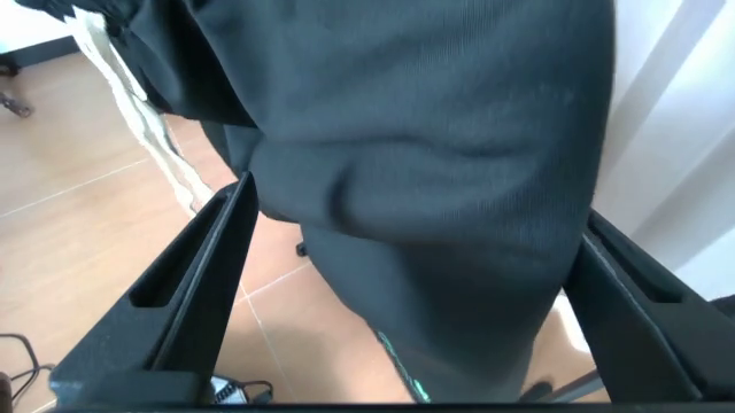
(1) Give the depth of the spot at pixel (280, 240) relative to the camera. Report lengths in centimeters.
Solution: 135 cm from the camera.
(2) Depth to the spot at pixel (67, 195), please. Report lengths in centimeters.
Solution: Roughly 141 cm from the viewpoint.
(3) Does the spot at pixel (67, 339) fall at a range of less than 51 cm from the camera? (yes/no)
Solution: No.
